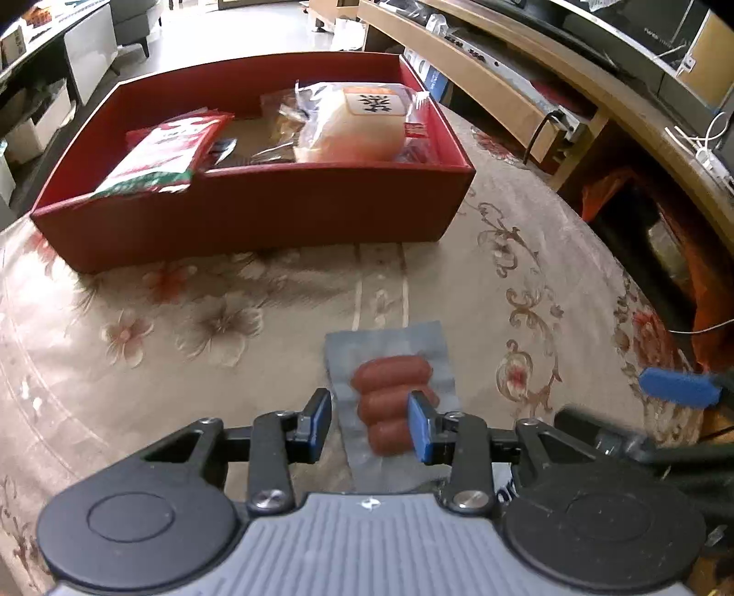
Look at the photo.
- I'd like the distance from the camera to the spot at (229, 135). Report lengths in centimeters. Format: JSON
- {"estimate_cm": 25.8}
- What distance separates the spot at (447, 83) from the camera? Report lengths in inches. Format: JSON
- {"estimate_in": 21.6}
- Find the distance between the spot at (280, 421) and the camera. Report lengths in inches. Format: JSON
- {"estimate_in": 4.0}
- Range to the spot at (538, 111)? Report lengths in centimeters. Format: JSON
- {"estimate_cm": 31.5}
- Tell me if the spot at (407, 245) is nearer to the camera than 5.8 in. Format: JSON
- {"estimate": false}
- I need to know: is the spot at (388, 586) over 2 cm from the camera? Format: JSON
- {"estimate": true}
